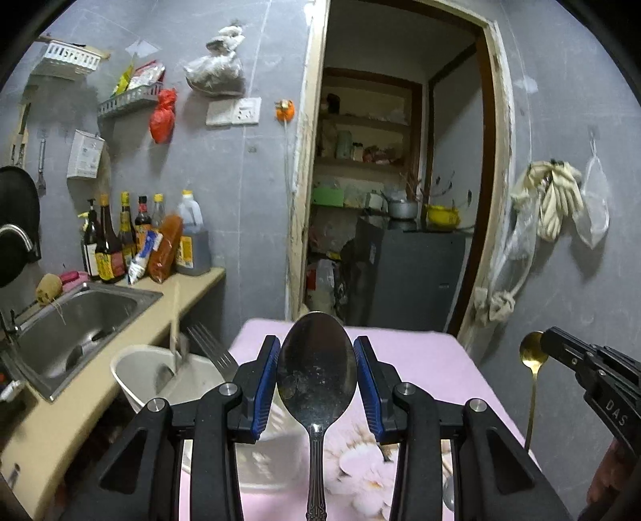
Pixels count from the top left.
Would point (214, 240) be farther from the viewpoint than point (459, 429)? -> Yes
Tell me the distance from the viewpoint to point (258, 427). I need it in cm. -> 6.7 cm
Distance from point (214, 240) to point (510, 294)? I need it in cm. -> 100.1 cm
